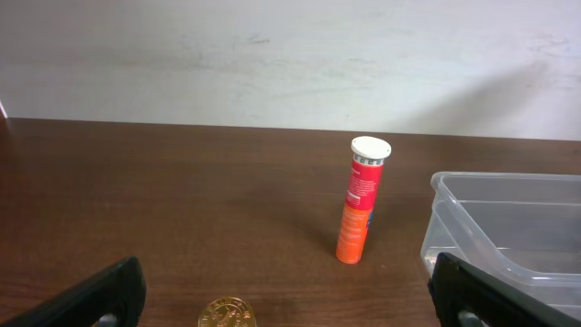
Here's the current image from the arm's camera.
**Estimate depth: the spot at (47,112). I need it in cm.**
about 60.8 cm

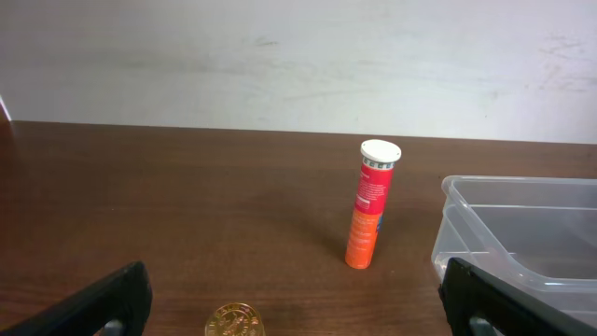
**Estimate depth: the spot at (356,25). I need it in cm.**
about 53.5 cm

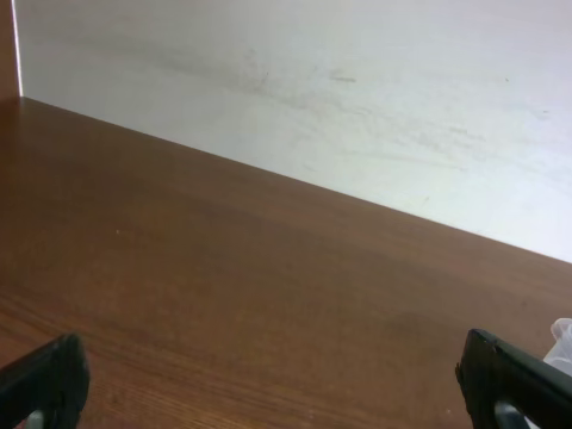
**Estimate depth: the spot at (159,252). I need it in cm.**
about 39.3 cm

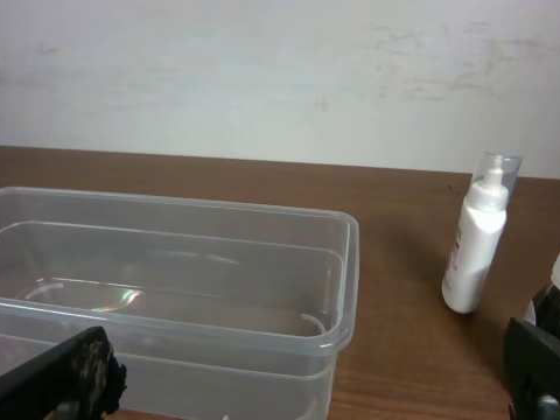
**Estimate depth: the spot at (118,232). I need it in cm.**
about 34.0 cm

